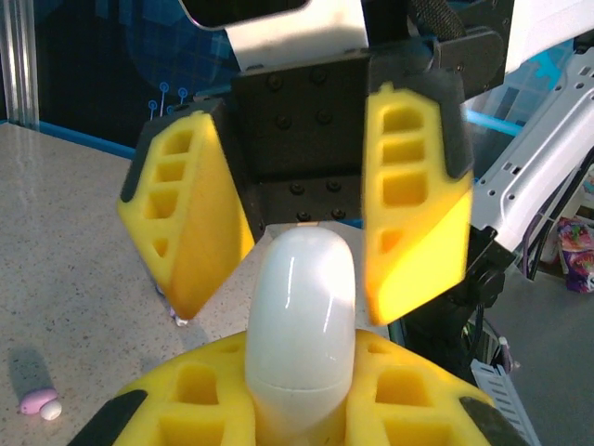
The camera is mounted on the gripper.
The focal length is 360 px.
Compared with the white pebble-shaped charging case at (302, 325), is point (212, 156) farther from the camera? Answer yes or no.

yes

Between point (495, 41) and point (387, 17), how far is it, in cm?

6.2 cm

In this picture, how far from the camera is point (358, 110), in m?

0.130 m

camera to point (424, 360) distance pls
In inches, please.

2.8 in

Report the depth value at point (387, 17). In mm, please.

196 mm

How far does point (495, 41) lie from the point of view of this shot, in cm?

20.0 cm

